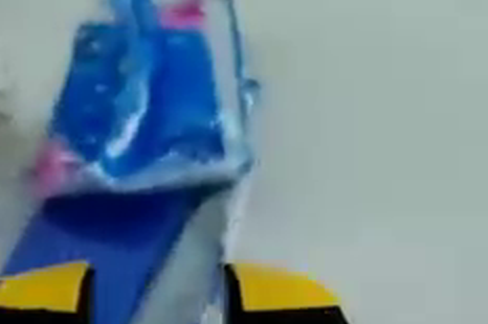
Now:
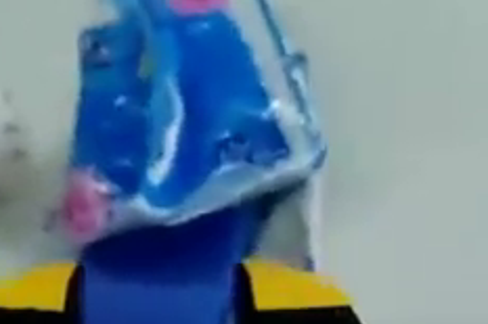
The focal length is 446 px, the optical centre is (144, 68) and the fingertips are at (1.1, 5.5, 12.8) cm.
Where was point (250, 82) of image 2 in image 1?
[206, 94]
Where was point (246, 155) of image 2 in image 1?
[191, 153]
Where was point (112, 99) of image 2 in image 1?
[93, 85]
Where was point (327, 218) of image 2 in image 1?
[247, 217]
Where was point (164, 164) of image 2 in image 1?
[121, 143]
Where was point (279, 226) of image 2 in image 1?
[205, 215]
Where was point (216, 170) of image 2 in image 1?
[162, 157]
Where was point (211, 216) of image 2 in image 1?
[150, 193]
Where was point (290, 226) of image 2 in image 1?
[213, 216]
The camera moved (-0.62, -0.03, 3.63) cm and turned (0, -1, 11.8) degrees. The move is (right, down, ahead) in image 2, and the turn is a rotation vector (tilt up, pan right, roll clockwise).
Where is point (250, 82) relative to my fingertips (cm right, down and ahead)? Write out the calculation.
In image 1: (206, 94)
Lens distortion: small
With the camera's turn undone = (206, 94) rotated by (0, 1, -11.8) degrees = (218, 80)
Disparity in x = 218 - 250 = -32 px
Pixels from centre = 218 - 144 = 74 px
Depth = (focal length × move right - pixels from centre × move ahead) / disparity = (446 × (-0.62) - 74 × 3.63) / (-32) = (-276.52 - 268.62) / (-32) = -545.14 / (-32) = 17.0 cm
Right of the camera = (x - centre x) × depth / focal length = (250 - 144) × 17.0 / 446 = 4.0 cm
Down from the camera = (y - centre y) × depth / focal length = (82 - 68) × 17.0 / 446 = 0.5 cm
From the fingertips = (right, down, depth) - fingertips = (4.0, 0.5, 17.0) - (1.1, 5.5, 12.8) = (2.9, -5.0, 4.2) cm
Is that point where the fingertips would close? no
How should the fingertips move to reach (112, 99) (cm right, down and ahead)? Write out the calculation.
In image 1: (93, 85)
Lens distortion: small
With the camera's turn undone = (93, 85) rotated by (0, 1, -11.8) degrees = (105, 94)
Disparity in x = 105 - 112 = -7 px, too small to triangulate
Estimated depth ≈ 21.0 cm
Right of the camera = (x - centre x) × depth / focal length = (112 - 144) × 21.0 / 446 = -1.5 cm
Down from the camera = (y - centre y) × depth / focal length = (99 - 68) × 21.0 / 446 = 1.5 cm
From the fingertips = (right, down, depth) - fingertips = (-1.5, 1.5, 21.0) - (1.1, 5.5, 12.8) = (-2.6, -4.0, 8.2) cm
Is that point where the fingertips would close? no
